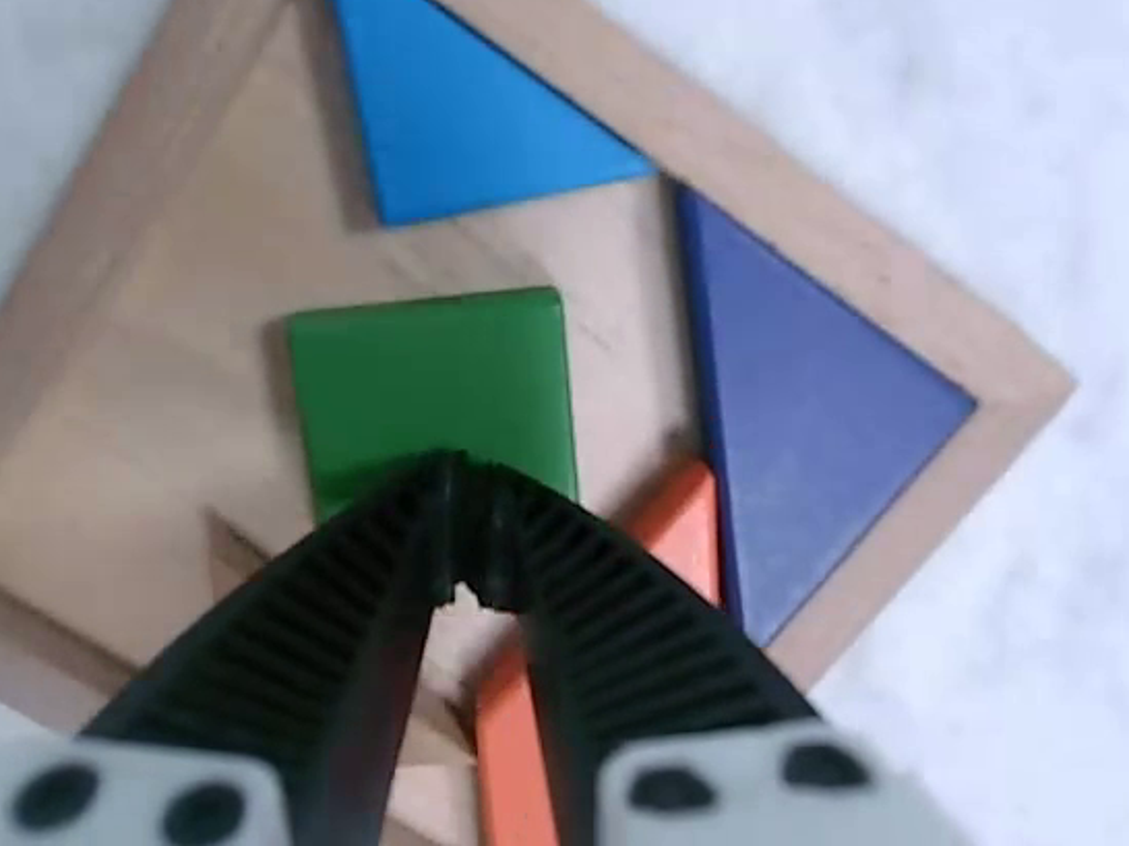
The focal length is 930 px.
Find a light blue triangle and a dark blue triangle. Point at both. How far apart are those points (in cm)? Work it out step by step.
Light blue triangle: at (455, 102), depth ≈ 10.9 cm
Dark blue triangle: at (805, 400), depth ≈ 11.8 cm
Difference across the image ≈ 5.6 cm
Depth difference = 11.8 - 10.9 = 0.9 cm
Total distance = √(difference across the image² + depth difference²) = √(5.6² + 0.9²) = 5.7 cm
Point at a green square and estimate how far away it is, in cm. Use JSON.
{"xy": [435, 391], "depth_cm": 11.8}
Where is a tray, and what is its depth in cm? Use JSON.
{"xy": [145, 329], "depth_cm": 12.2}
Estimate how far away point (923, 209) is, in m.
0.120
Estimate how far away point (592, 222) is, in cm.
11.8
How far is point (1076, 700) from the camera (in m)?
0.140
